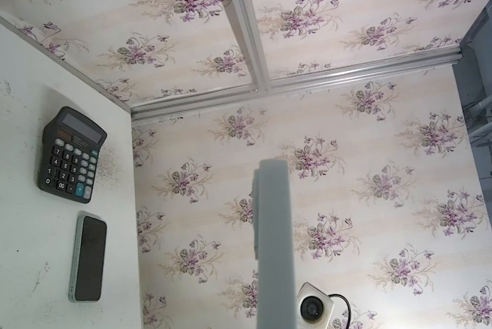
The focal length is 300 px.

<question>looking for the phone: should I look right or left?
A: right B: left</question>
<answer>B: left</answer>
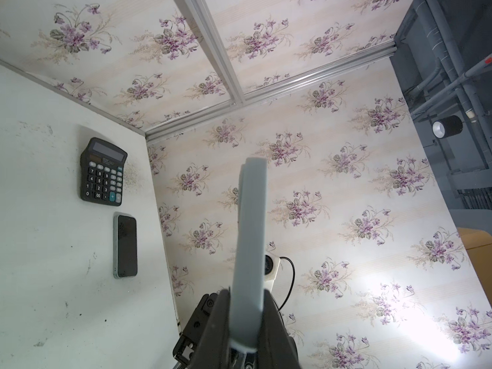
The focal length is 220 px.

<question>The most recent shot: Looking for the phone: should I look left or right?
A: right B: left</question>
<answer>B: left</answer>
